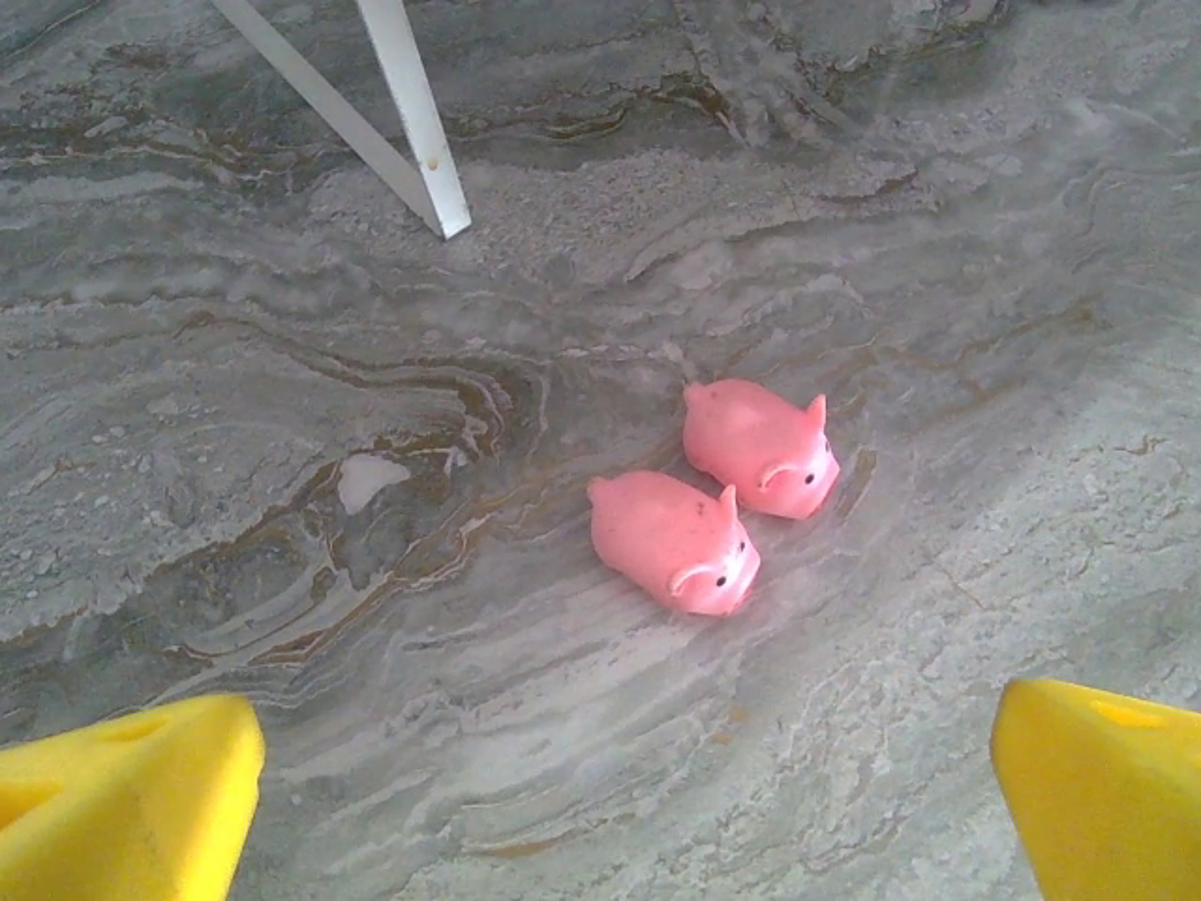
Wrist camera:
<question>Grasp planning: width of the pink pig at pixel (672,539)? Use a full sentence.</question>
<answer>Side to side, the width of the pink pig at pixel (672,539) is about 3.2 centimeters.</answer>
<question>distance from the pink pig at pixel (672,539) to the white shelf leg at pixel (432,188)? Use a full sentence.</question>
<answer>The vector from the pink pig at pixel (672,539) to the white shelf leg at pixel (432,188) has a length of 14.1 centimeters.</answer>
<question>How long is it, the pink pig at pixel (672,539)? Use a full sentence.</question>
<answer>Based on the photo, the length of the pink pig at pixel (672,539) is estimated at 4.5 centimeters.</answer>
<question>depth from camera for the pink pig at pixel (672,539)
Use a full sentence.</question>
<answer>The pink pig at pixel (672,539) lies at roughly 18.9 centimeters from the camera.</answer>
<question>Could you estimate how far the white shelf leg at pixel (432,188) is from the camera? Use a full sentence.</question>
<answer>In this image, the depth of the white shelf leg at pixel (432,188) is roughly 24.0 centimeters.</answer>
